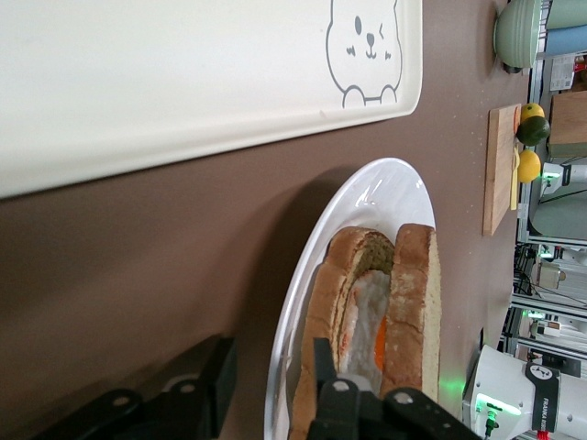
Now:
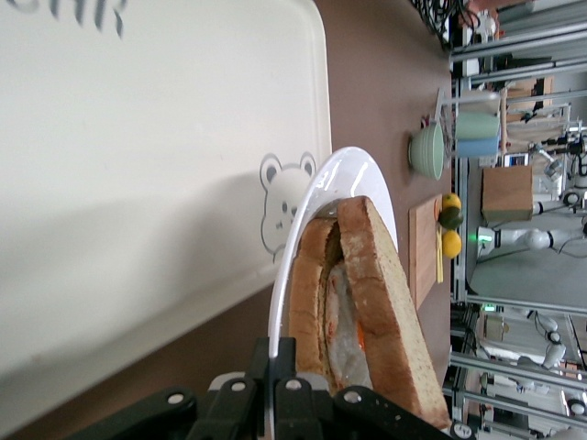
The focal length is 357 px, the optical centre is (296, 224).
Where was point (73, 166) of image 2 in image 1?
out of view
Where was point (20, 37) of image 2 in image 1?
out of view
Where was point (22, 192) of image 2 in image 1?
out of view
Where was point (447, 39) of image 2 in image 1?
out of view
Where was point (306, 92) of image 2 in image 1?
out of view
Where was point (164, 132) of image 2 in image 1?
out of view
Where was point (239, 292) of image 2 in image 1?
[296, 135]
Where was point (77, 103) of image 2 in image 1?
out of view
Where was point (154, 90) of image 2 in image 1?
out of view
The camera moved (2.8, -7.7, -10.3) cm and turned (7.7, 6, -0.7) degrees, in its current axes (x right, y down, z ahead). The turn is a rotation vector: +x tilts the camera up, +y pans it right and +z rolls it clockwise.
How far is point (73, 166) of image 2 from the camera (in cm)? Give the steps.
Same point in image 1: out of view, so can't triangulate
Estimated depth: about 17.7 cm
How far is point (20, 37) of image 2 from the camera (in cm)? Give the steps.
Same point in image 1: out of view, so can't triangulate
Estimated depth: about 15.7 cm
